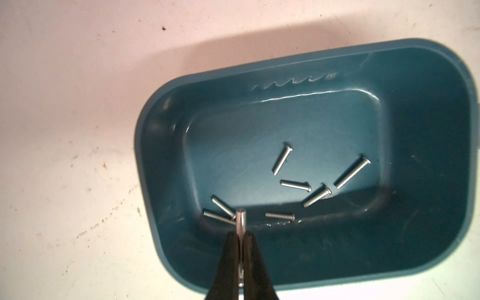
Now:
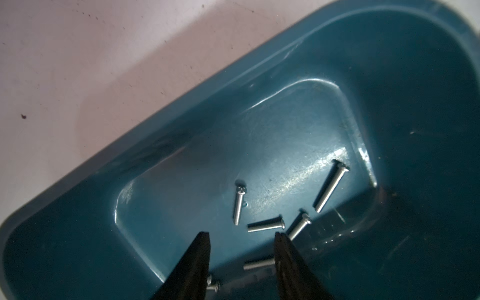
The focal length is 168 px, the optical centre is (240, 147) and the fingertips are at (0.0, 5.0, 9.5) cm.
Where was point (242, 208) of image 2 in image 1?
[283, 163]
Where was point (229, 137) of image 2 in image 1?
[295, 107]
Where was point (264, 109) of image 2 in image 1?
[326, 98]
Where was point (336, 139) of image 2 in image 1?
[366, 139]
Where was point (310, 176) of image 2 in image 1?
[339, 159]
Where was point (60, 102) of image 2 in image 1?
[194, 30]
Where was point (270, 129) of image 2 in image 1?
[325, 114]
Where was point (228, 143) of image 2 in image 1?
[293, 111]
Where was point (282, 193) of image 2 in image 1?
[314, 165]
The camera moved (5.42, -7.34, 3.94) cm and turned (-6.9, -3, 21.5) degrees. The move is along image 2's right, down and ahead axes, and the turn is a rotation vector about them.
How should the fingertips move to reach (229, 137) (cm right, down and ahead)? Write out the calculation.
In image 1: (295, 107)
Lens distortion: small
Corrected for the turn = (295, 107) rotated by (6.9, 3, -21.5) degrees = (284, 64)
Parallax in y = 64 − 137 = -73 px
Pixels from centre = 64 − 147 = -83 px
Depth = (focal length × move down − pixels from centre × move ahead) / parallax = (168 × (-7.34) − (-83) × 3.94) / (-73) = (-1233.12 − (-327.02)) / (-73) = -906.1 / (-73) = 12.4 cm
Right of the camera = (x − centre x) × depth / focal length = (229 − 240) × 12.4 / 168 = -0.8 cm
Down from the camera = (y − centre y) × depth / focal length = (137 − 147) × 12.4 / 168 = -0.7 cm
From the fingertips = (right, down, depth) − fingertips = (-0.8, -0.7, 12.4) − (0.0, 5.0, 9.5) = (-0.8, -5.7, 2.9) cm
If I closed now, would that point be between the fingertips? no
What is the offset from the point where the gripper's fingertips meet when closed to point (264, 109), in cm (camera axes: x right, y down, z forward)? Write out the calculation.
In image 1: (326, 98)
Lens distortion: small
Corrected for the turn = (326, 98) rotated by (6.9, 3, -21.5) degrees = (312, 41)
Parallax in y = 41 − 109 = -68 px
Pixels from centre = 41 − 147 = -106 px
Depth = (focal length × move down − pixels from centre × move ahead) / parallax = (168 × (-7.34) − (-106) × 3.94) / (-68) = (-1233.12 − (-417.64)) / (-68) = -815.48 / (-68) = 12.0 cm
Right of the camera = (x − centre x) × depth / focal length = (264 − 240) × 12.0 / 168 = 1.7 cm
Down from the camera = (y − centre y) × depth / focal length = (109 − 147) × 12.0 / 168 = -2.7 cm
From the fingertips = (right, down, depth) − fingertips = (1.7, -2.7, 12.0) − (0.0, 5.0, 9.5) = (1.7, -7.7, 2.5) cm
If I closed now, would that point be between the fingertips? no
